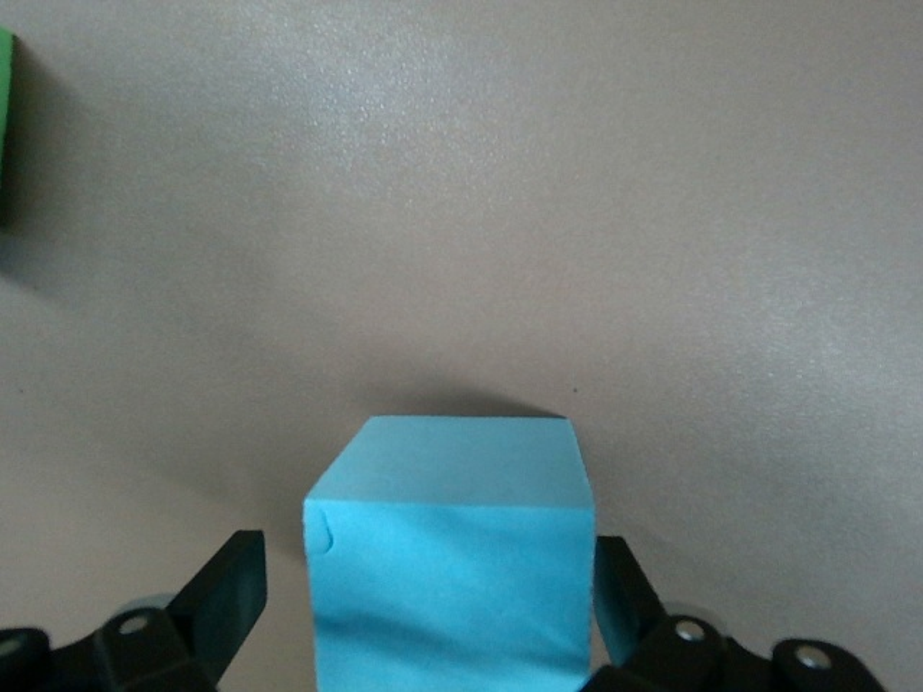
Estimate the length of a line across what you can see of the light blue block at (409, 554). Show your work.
Physical span ~ 6.0 cm
Opposite edges: (307, 554), (592, 554)
Span in the image = 592 - 307 = 285 px
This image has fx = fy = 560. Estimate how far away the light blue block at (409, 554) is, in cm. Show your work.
Distance from the camera = focal length * physical span / span in the image = 560 * 6.0 / 285 = 11.8 cm
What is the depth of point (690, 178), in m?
0.156
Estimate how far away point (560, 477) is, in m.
0.129
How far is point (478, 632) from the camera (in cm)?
11.9
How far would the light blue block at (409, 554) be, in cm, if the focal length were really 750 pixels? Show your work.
Distance from the camera = focal length * physical span / span in the image = 750 * 6.0 / 285 = 15.8 cm
